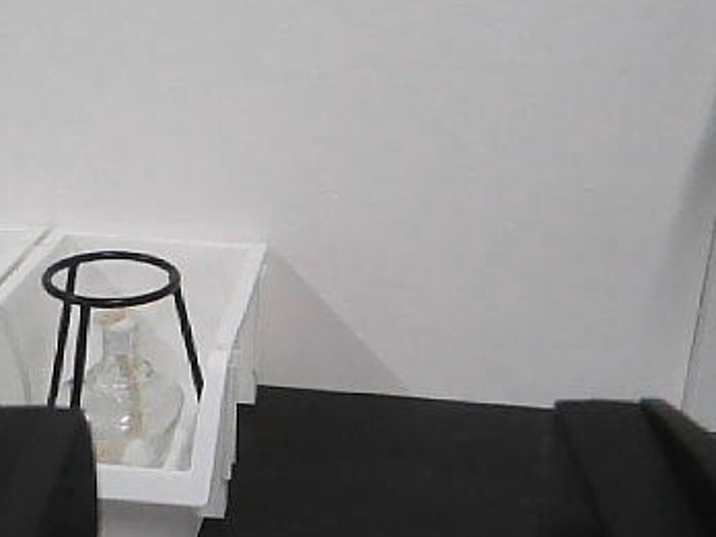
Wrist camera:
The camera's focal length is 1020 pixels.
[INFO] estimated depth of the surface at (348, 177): 70.7 cm
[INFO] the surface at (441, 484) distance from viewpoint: 66.0 cm
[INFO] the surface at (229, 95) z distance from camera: 68.8 cm
